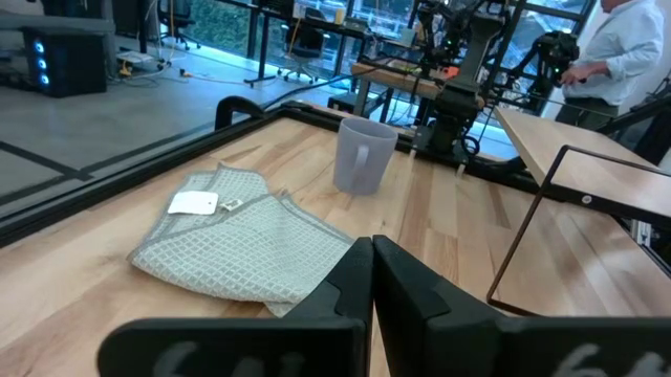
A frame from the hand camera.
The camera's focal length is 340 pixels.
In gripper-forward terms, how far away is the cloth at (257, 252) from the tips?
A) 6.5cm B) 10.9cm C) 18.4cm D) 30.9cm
C)
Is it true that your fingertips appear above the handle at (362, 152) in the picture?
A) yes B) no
B)
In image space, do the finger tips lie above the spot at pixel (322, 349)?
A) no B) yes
B)
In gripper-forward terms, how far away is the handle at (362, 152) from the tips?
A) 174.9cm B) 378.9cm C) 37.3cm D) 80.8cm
C)
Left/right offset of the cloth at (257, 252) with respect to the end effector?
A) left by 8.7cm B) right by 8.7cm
A)
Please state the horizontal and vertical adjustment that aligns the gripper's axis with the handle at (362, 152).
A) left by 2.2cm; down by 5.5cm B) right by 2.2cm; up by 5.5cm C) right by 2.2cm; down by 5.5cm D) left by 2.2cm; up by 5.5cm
C)
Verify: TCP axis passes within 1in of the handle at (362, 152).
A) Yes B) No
B)
